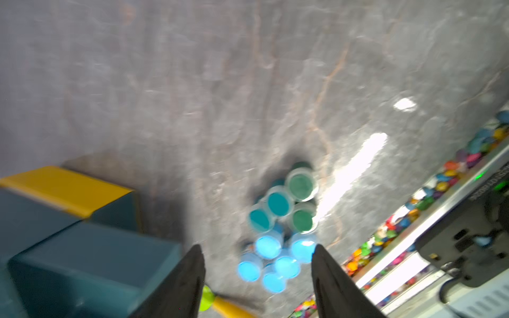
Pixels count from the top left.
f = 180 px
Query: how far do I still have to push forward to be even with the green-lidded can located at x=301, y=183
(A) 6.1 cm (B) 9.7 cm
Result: (B) 9.7 cm
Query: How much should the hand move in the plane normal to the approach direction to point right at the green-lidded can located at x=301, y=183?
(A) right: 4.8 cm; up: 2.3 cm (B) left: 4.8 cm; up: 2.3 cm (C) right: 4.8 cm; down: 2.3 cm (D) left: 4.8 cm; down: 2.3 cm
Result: (C) right: 4.8 cm; down: 2.3 cm
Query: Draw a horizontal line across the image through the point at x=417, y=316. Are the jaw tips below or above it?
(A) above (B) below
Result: (A) above
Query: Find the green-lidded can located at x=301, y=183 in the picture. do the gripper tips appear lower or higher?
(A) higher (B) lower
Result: (B) lower
